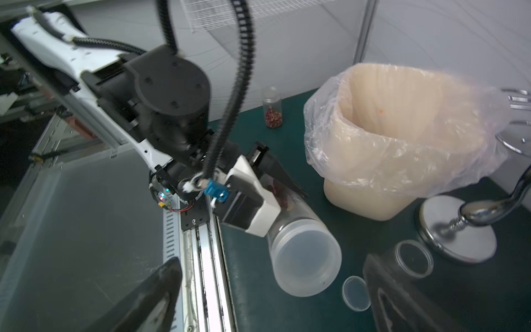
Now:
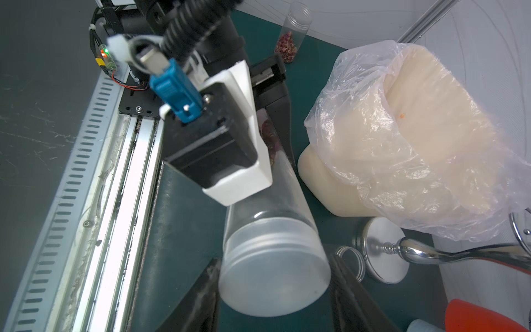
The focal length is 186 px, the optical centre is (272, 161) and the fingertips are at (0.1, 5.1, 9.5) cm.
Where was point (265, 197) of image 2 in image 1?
[282, 219]
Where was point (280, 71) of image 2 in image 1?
[262, 148]
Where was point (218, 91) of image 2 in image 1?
[232, 179]
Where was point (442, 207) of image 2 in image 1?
[438, 163]
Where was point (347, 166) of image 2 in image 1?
[352, 175]
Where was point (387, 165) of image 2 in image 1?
[376, 157]
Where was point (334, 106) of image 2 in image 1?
[318, 140]
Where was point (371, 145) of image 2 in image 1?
[354, 152]
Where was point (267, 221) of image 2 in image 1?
[285, 228]
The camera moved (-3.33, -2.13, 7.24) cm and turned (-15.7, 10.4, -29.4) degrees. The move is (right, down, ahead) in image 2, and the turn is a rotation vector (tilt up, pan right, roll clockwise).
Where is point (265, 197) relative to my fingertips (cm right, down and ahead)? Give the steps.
Same point in image 1: (282, 219)
Lens distortion: small, but non-square pixels can throw off triangulation
Depth by eye: about 9.7 cm
Right of the camera = (x - centre x) * depth / focal length = (265 - 272) * 9.7 / 186 = -0.4 cm
Down from the camera = (y - centre y) * depth / focal length = (197 - 161) * 9.7 / 186 = 1.9 cm
Offset = (right, down, depth) - fingertips = (-0.4, 1.9, 9.7) - (0.1, 5.1, 9.5) = (-0.5, -3.2, 0.2) cm
Between the fingers? no
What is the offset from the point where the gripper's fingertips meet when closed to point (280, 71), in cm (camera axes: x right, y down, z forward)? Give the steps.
Same point in image 1: (262, 148)
Lens distortion: small
With the camera's turn undone = (262, 148) rotated by (15.7, -10.4, 29.4) degrees = (249, 83)
Shift in x = 249 - 280 = -31 px
Pixels from centre = 249 - 272 = -23 px
Depth = (focal length * move right - pixels from centre * move ahead) / shift = (186 * (-3.33) - (-23) * 7.24) / (-31) = (-619.38 - (-166.52)) / (-31) = -452.86 / (-31) = 14.6 cm
Right of the camera: about 0.6 cm
Down from the camera: about -6.6 cm
Offset = (right, down, depth) - fingertips = (0.6, -6.6, 14.6) - (0.1, 5.1, 9.5) = (0.5, -11.7, 5.1) cm
Between the fingers? no
